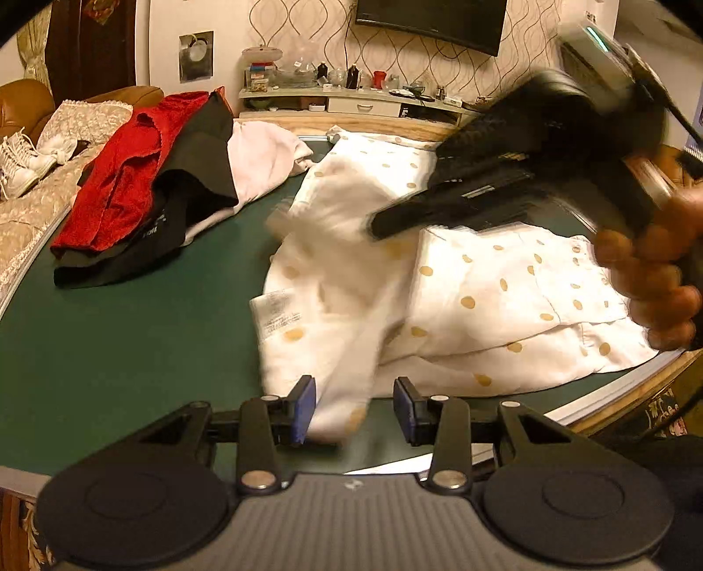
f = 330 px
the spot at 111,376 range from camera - 7 inches.
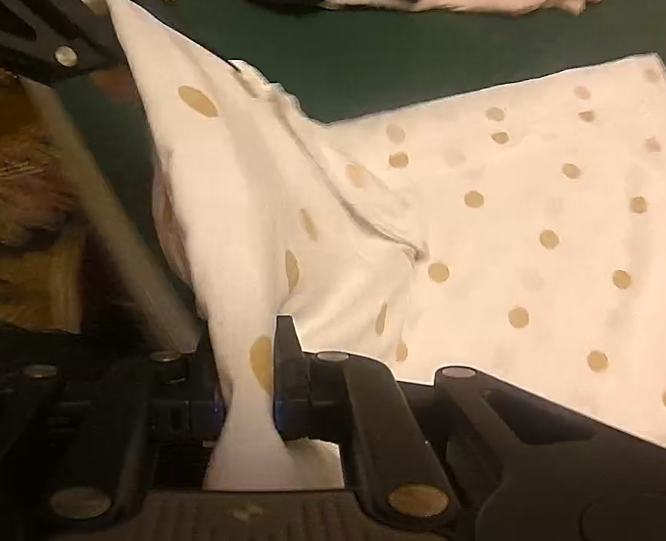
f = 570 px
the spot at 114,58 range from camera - 6 inches.
